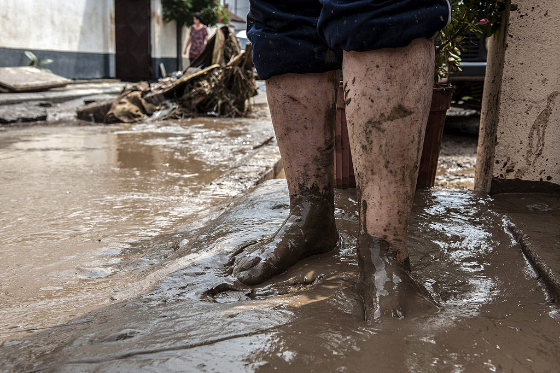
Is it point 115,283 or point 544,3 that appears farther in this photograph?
point 544,3

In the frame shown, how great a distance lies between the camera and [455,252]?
134 centimetres

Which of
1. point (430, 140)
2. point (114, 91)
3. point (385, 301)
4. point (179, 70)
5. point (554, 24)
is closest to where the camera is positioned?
point (385, 301)

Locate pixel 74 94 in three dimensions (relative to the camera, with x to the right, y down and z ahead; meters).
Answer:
(-3.96, -1.78, 8.92)

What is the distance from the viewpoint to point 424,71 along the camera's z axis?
3.36 ft

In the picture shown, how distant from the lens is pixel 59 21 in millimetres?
11961

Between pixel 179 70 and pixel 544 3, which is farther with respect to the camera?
pixel 179 70

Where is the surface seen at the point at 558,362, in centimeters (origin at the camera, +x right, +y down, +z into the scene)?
(48, 30, 80)

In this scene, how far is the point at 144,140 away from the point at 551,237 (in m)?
4.16

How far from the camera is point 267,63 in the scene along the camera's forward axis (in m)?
1.37

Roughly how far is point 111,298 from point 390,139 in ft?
2.53

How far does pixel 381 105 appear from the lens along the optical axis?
102 cm

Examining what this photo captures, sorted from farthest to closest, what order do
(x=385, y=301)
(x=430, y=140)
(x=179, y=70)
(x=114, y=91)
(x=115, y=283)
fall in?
(x=179, y=70) → (x=114, y=91) → (x=430, y=140) → (x=115, y=283) → (x=385, y=301)

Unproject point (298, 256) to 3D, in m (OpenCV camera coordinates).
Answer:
(0.05, 0.20, 1.28)

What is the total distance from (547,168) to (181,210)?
1.67 metres

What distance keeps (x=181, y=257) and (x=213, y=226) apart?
13.8 inches

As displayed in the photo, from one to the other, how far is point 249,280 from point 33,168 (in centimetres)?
275

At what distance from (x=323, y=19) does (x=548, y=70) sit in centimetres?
118

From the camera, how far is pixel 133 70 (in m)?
14.6

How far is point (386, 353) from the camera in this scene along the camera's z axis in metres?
0.81

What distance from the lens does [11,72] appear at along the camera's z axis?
8.66m

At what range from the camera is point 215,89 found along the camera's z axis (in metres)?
7.14

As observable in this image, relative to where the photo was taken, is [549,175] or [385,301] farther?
[549,175]
